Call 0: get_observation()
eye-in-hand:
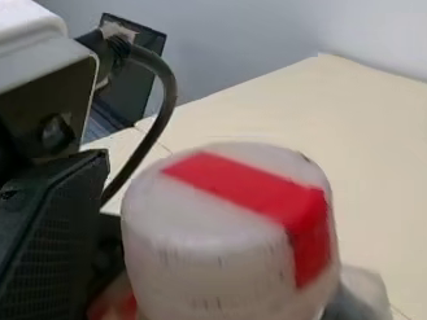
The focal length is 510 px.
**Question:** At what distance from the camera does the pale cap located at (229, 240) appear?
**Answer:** Somewhere near 3.4 in.

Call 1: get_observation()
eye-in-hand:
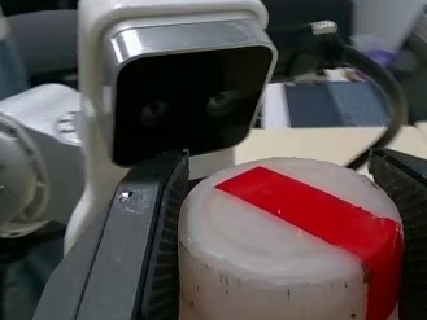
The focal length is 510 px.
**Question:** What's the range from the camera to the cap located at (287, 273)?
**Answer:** Somewhere near 2.9 in.

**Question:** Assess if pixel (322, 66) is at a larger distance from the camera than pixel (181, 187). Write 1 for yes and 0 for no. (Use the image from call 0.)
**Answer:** 1

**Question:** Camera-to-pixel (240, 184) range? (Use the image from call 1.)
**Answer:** 3.6 in, roughly.

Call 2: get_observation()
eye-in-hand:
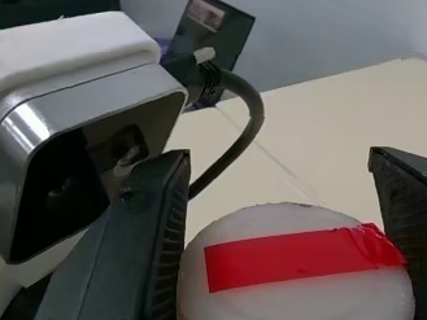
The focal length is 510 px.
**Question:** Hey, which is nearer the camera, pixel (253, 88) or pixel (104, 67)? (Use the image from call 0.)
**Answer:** Pixel (104, 67) is the nearer one.

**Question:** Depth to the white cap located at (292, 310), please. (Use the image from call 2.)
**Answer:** Around 3.1 in.

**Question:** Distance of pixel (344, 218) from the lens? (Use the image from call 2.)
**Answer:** It's about 3.5 in away.

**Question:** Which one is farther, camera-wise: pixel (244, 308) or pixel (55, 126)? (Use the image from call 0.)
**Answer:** Pixel (55, 126) is the more distant one.

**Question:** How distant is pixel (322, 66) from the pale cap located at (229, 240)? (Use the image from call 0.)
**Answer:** Somewhere around 30.1 in.

